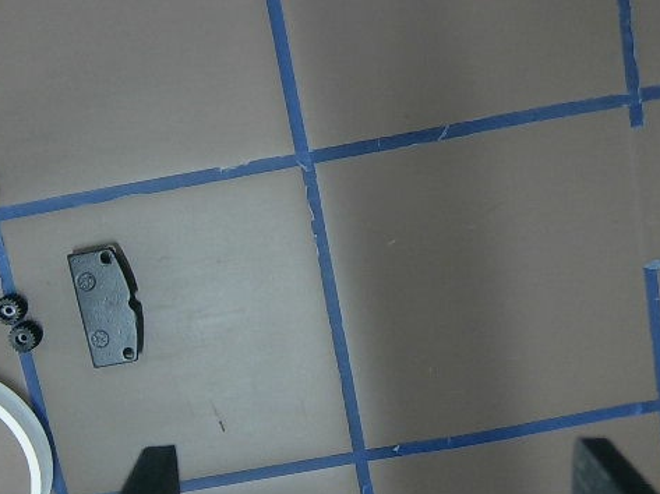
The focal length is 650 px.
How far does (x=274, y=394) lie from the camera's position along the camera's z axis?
51.0 centimetres

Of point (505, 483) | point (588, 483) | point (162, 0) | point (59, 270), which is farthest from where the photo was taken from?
point (505, 483)

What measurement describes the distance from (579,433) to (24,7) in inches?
20.71

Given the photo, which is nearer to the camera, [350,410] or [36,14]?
[36,14]

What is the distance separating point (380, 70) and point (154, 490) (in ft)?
1.264

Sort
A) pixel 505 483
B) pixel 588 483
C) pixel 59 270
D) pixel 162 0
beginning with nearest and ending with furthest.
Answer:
pixel 588 483 → pixel 162 0 → pixel 59 270 → pixel 505 483

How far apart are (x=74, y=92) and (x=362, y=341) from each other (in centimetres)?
28.2

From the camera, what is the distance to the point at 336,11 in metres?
0.455

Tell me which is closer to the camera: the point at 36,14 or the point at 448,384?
the point at 36,14

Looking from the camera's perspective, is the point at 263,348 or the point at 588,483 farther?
the point at 263,348

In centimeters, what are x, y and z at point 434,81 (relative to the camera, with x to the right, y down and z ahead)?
(7.6, -12.0, 46.5)

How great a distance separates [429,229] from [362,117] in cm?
9.7

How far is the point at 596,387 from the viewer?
0.511 metres

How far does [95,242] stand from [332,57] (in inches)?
8.80

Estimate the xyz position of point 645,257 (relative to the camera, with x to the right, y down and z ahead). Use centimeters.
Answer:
(23.7, 0.8, 49.1)

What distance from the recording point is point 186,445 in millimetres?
517

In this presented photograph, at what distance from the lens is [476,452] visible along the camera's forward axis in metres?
0.520

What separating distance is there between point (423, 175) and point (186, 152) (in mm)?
176

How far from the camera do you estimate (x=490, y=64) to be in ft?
1.520

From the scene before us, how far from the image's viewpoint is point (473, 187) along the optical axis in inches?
18.90

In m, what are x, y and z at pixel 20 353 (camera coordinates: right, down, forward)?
(-0.240, 0.083, 0.501)

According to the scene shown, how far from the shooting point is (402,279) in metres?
0.493

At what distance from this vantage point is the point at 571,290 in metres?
0.496
